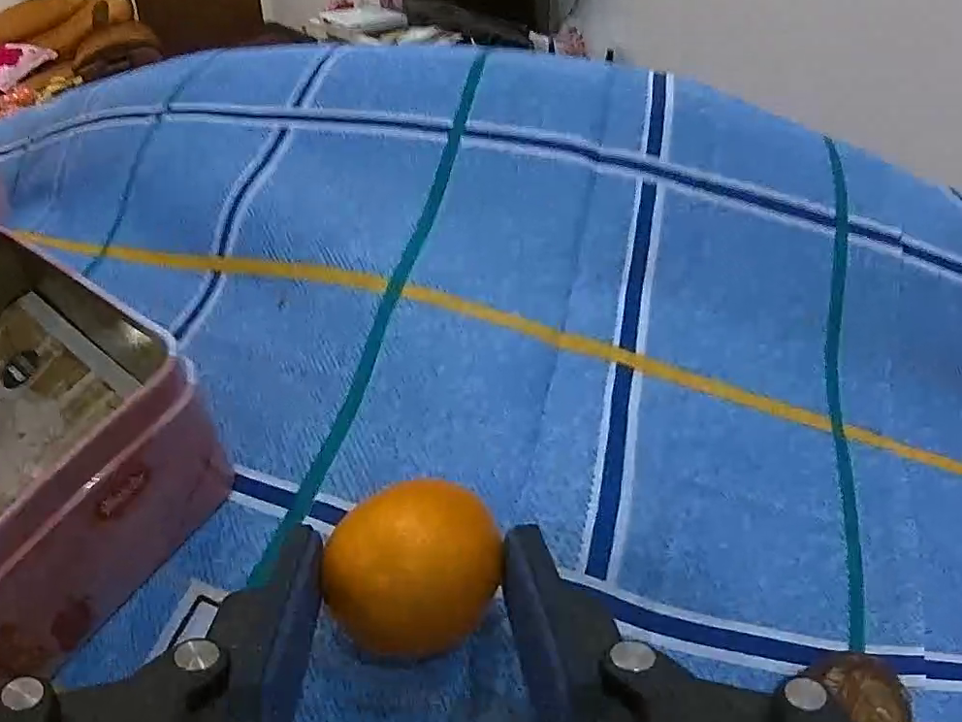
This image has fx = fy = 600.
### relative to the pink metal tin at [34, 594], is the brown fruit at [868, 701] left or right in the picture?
right

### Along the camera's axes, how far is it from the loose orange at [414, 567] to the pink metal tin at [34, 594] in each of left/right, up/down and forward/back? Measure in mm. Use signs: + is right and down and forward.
-85, +13, +1

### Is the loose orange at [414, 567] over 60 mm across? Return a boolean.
False

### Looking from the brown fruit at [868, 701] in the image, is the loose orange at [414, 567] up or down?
up

